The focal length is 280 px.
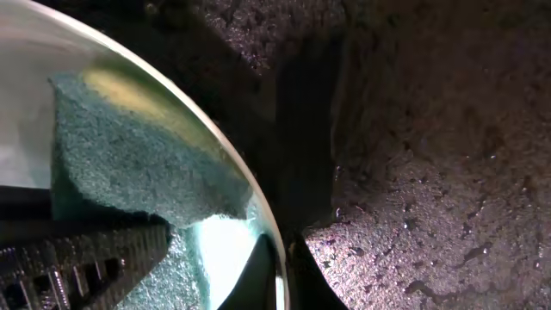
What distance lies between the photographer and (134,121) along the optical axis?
93 millimetres

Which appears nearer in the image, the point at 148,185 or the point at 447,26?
the point at 447,26

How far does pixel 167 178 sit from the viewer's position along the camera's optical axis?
9.8 cm

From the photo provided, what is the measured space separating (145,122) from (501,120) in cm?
11.2

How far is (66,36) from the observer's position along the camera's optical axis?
0.091 metres

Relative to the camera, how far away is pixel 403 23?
79mm

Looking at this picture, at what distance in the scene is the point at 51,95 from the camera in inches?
3.99

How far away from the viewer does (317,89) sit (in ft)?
0.286

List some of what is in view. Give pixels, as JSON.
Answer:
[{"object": "sponge", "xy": [129, 164]}]

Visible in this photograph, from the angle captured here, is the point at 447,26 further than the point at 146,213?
No

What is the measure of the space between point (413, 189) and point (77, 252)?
0.099 meters

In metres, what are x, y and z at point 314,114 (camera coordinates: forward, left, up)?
(0.089, -0.013, 0.012)

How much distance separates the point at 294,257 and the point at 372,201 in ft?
0.122

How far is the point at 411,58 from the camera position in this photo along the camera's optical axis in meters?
0.082

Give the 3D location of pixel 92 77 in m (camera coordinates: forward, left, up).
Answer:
(0.094, 0.061, 0.026)

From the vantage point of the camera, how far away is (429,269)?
102mm

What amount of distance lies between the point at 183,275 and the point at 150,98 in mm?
73
